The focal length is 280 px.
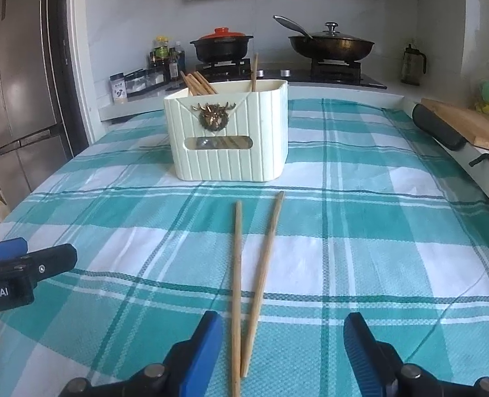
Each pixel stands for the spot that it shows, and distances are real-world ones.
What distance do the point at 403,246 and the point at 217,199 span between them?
22.8 cm

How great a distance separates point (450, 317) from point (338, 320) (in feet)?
0.324

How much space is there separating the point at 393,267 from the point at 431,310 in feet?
0.185

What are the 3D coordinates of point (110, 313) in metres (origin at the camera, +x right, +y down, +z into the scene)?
(-0.122, 0.095, 0.210)

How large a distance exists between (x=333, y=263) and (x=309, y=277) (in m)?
0.028

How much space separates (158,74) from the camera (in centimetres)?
112.3

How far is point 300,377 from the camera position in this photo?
0.149 m

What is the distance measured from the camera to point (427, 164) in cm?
40.0

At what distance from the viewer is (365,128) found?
55.7 cm

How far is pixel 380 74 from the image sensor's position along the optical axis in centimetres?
113.3

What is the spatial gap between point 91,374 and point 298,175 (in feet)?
1.123

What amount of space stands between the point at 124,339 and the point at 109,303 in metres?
0.044

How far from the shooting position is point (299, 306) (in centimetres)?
20.1

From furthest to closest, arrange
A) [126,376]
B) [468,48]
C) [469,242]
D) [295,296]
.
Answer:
[468,48], [469,242], [295,296], [126,376]

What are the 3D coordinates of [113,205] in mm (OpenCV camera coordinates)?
(-194, 4, 376)

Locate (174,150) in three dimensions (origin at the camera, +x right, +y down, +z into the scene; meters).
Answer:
(-0.102, -0.071, 0.388)

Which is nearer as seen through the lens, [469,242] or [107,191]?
[469,242]

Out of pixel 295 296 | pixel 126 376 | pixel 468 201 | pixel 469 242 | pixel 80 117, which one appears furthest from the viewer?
pixel 80 117

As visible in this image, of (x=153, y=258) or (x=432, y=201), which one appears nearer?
(x=153, y=258)

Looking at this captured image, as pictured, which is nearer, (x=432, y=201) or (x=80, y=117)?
(x=432, y=201)

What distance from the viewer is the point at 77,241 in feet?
1.014

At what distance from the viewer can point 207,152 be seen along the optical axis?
375mm

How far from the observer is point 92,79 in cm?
84.0
